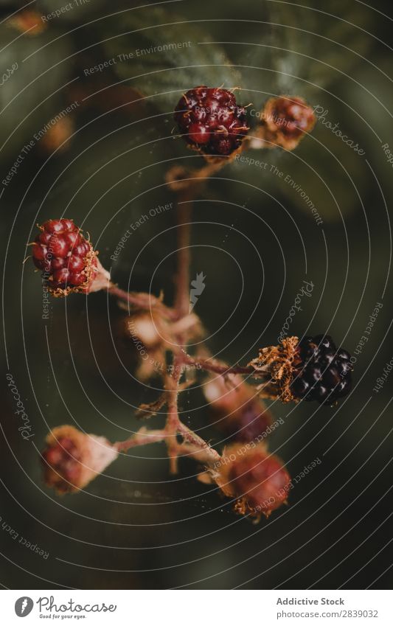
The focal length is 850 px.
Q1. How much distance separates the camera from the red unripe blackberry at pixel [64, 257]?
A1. 14.1 cm

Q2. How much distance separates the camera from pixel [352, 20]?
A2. 14.5 cm

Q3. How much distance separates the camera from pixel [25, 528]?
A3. 14.5 cm

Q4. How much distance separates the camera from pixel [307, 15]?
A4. 14.4 cm

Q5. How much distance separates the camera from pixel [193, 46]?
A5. 14.3 cm

